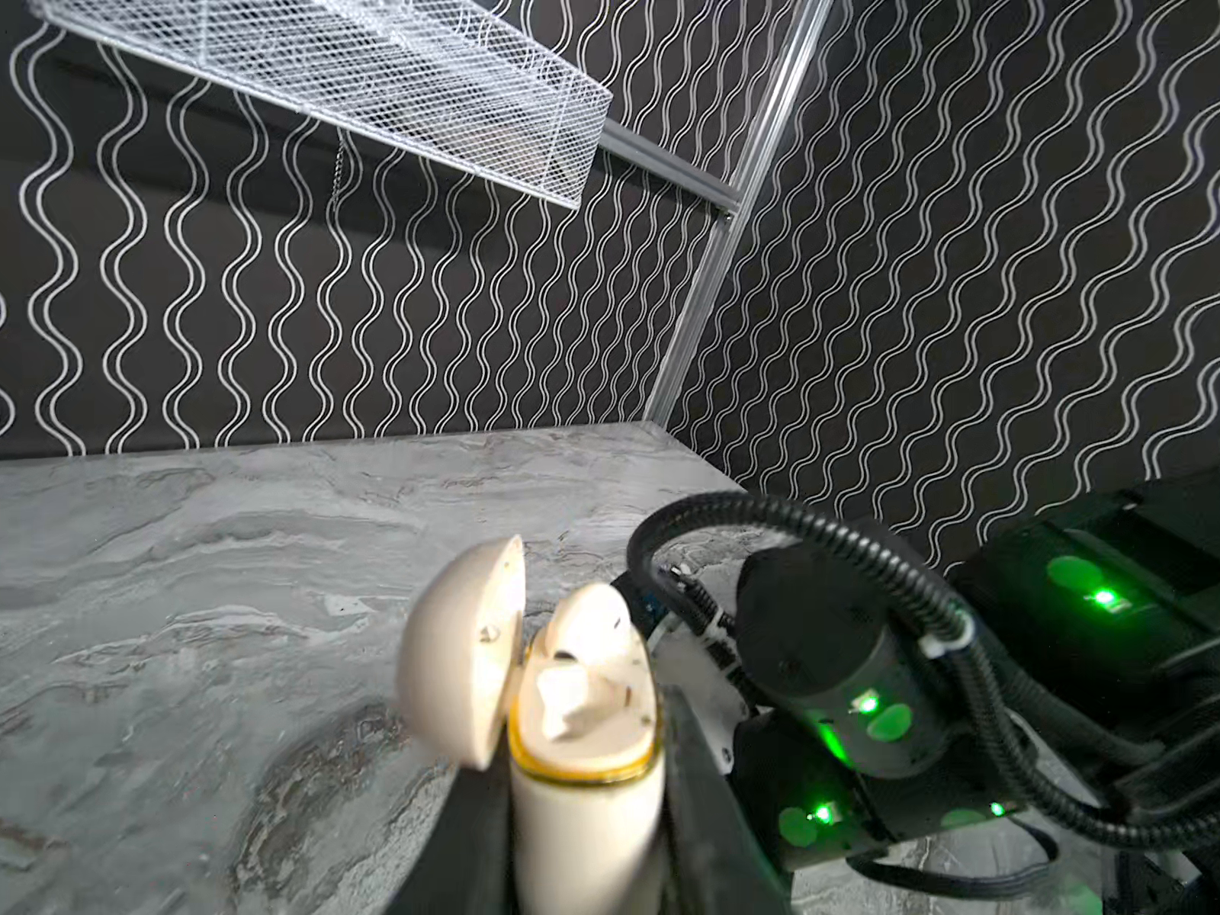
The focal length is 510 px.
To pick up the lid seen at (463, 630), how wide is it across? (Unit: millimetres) about 17mm
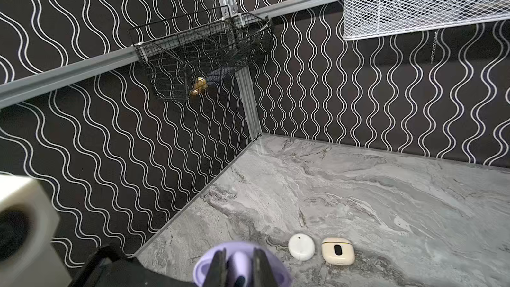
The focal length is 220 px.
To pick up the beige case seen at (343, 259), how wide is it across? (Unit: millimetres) about 53mm
